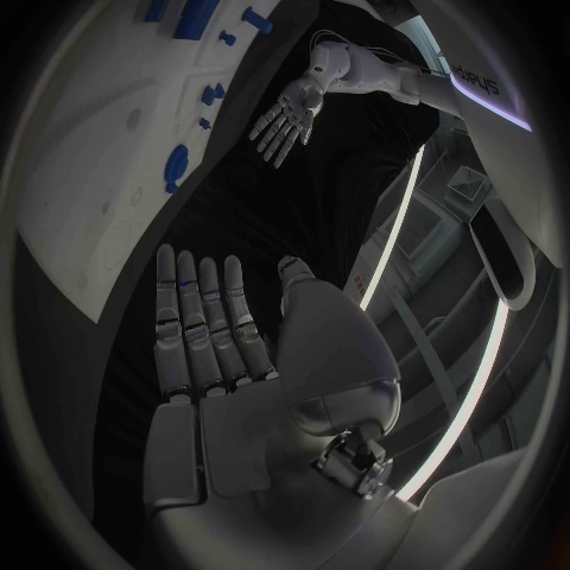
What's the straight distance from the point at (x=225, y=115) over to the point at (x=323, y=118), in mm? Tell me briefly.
The 3D distance between the point at (x=225, y=115) and the point at (x=323, y=118) comes to 775mm.
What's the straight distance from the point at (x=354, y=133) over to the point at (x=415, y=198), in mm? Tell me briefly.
The 3D distance between the point at (x=354, y=133) and the point at (x=415, y=198) comes to 2015mm.
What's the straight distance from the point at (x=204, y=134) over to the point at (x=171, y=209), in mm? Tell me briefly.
The 3D distance between the point at (x=204, y=134) and the point at (x=171, y=209) comes to 163mm.
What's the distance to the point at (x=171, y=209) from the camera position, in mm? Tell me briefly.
From where the picture was taken, the point at (x=171, y=209) is about 324mm away.
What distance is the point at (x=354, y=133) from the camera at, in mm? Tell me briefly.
From the lens, the point at (x=354, y=133) is about 854mm away.
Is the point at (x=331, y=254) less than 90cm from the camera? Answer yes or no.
no
